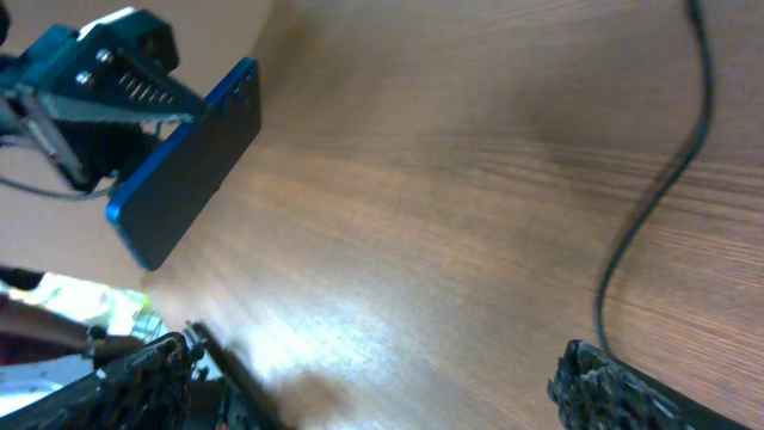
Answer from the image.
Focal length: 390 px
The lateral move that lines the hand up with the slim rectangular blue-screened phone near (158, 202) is 13 cm left.
